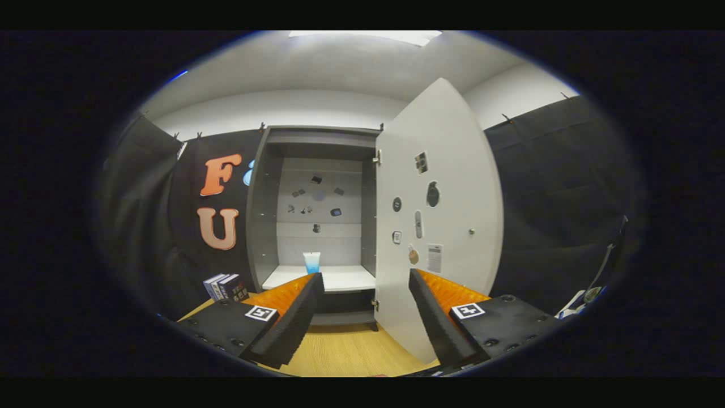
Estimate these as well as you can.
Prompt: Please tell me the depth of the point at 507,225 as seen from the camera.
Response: 0.811 m from the camera.

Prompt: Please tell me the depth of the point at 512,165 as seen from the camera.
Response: 0.770 m from the camera.

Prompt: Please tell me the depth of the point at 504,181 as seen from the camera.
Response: 0.835 m from the camera.

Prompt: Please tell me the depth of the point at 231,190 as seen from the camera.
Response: 0.877 m from the camera.

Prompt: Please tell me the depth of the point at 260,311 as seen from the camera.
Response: 0.069 m from the camera.

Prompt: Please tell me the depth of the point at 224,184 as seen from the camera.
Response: 0.871 m from the camera.

